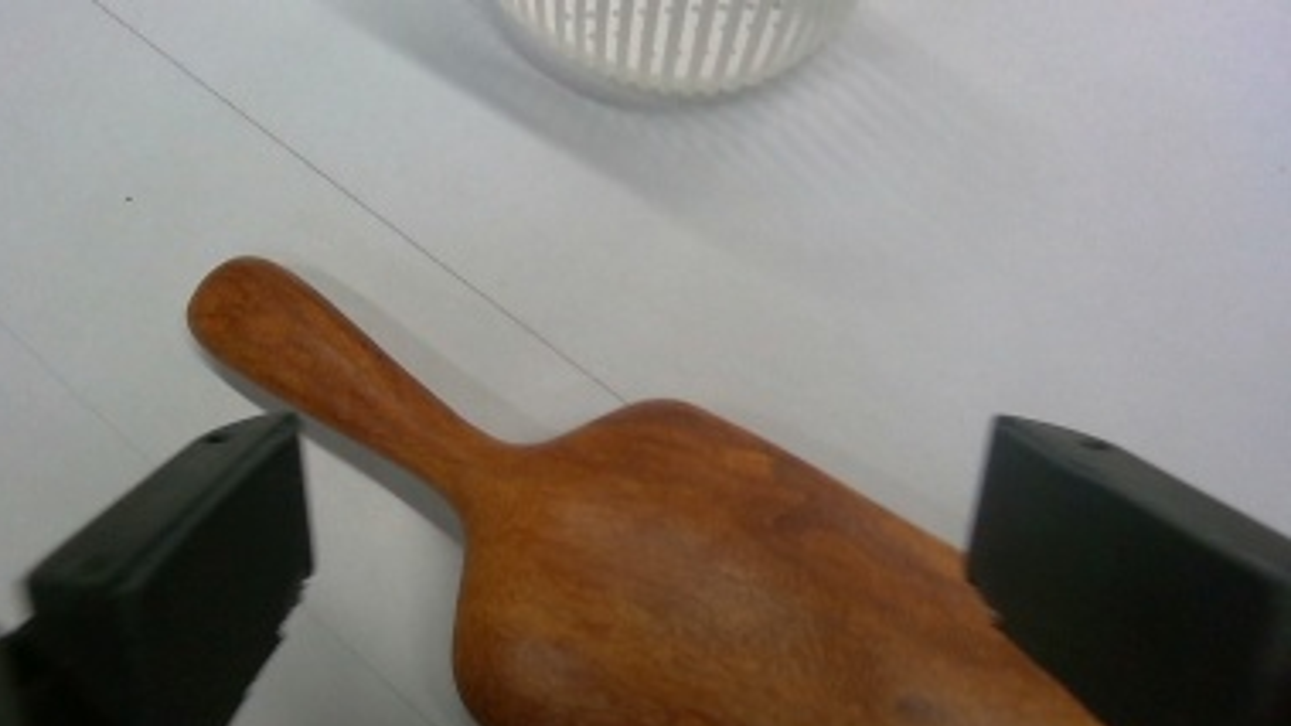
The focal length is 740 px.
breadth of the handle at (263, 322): 2 centimetres.
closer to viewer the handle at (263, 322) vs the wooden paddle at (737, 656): The wooden paddle.
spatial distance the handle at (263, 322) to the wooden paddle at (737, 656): 14 centimetres.
